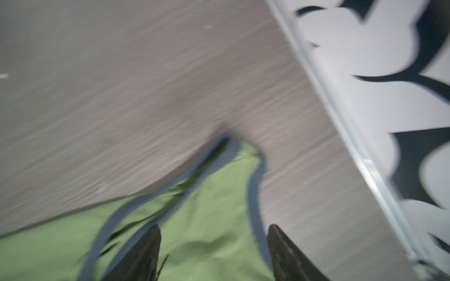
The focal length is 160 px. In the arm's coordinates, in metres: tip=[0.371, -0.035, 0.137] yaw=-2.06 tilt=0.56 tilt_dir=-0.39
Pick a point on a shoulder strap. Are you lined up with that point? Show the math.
Shoulder strap: at (219, 184)
Where the gripper would land: (225, 189)
Offset right in the image ≈ -0.008 m
Offset up in the image ≈ 0.006 m
Image right, in the arm's axes = (cos(yaw), sin(yaw)) = (cos(-2.06), sin(-2.06)) = (-0.470, -0.883)
Image up, in the arm's axes = (-sin(yaw), cos(yaw)) = (0.883, -0.470)
Move = offset right × image right + offset up × image up = -0.008 × (-0.470, -0.883) + 0.006 × (0.883, -0.470) = (0.009, 0.004) m
Goal = tip + move = (0.371, -0.035) + (0.009, 0.004) = (0.380, -0.031) m
Distance to move = √(0.009² + 0.004²) = 0.010 m
Lined up (within 0.02 m)? 0.010 < 0.02, so yes
